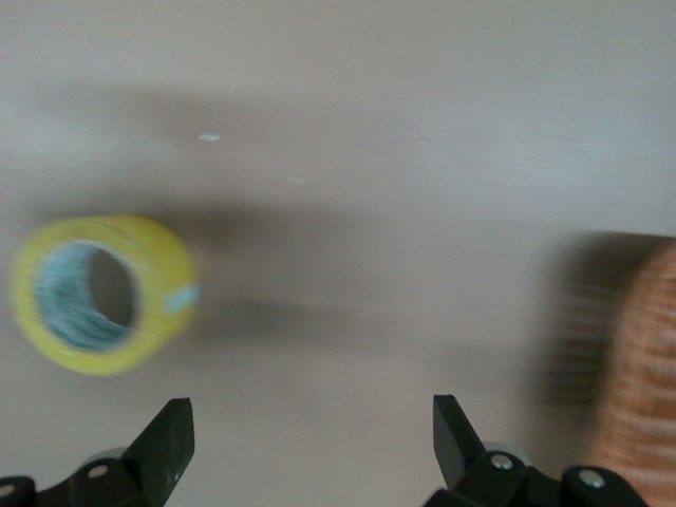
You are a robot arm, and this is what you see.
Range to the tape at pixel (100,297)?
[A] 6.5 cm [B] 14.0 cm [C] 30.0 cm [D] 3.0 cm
[C] 30.0 cm

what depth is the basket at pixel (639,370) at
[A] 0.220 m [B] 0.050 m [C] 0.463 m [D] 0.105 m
[A] 0.220 m

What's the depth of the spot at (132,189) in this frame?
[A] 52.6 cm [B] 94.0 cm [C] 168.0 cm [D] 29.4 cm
[D] 29.4 cm

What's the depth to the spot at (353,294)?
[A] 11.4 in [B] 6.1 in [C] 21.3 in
[A] 11.4 in

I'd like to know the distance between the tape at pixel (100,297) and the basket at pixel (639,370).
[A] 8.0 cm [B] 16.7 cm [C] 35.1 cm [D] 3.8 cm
[C] 35.1 cm

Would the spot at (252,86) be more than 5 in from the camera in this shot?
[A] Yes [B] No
[A] Yes

